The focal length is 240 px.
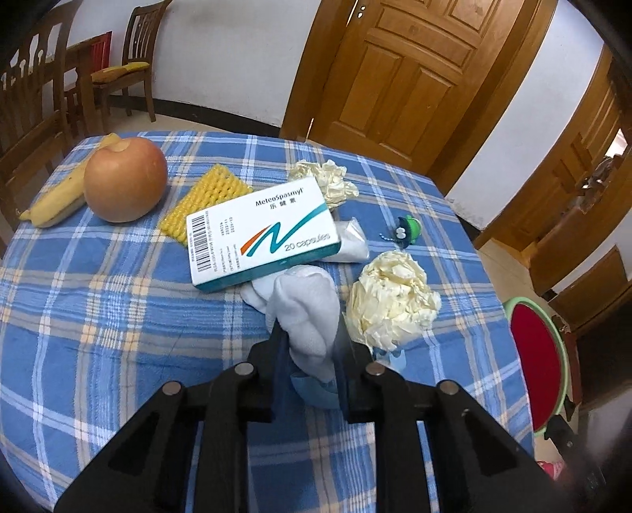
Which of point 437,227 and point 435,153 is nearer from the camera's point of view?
point 437,227

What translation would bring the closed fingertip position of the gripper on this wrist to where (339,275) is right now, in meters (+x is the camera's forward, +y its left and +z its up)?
(0.057, -0.021, 0.024)

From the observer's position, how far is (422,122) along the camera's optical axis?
1.107 m

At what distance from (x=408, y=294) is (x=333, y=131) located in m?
1.449

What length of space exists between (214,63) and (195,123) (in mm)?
444

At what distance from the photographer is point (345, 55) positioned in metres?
0.960

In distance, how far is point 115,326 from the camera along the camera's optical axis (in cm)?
11.2

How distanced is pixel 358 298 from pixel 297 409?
7.6 cm

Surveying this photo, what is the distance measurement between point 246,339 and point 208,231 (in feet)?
0.227

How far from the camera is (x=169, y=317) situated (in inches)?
5.10

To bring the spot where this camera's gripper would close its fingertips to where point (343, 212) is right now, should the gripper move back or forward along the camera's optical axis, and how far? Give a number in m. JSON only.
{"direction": "forward", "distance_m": 0.103}

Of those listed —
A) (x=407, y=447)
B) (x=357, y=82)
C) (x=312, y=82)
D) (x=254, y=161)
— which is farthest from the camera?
(x=357, y=82)

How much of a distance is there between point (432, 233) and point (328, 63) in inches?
49.15

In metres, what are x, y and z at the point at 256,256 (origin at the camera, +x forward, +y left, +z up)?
(0.129, 0.031, 0.003)

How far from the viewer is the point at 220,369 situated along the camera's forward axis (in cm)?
12.3

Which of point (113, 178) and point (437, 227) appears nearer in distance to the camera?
point (113, 178)

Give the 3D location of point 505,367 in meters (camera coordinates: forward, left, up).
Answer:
(0.179, -0.204, -0.113)

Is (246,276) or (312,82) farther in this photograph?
(312,82)

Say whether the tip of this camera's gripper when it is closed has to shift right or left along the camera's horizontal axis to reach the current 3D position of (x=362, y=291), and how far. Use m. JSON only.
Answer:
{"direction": "right", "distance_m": 0.029}

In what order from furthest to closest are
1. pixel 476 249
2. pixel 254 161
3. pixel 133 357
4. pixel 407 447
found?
pixel 476 249 → pixel 254 161 → pixel 133 357 → pixel 407 447

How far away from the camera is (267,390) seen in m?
0.069

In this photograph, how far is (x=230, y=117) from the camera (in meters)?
1.206

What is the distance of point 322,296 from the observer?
98 mm

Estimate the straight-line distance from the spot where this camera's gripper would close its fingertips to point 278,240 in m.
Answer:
0.050

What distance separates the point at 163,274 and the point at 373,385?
0.146m

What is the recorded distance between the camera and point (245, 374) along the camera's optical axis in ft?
0.237

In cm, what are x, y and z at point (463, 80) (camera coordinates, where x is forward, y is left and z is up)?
(81.9, -79.0, 95.5)
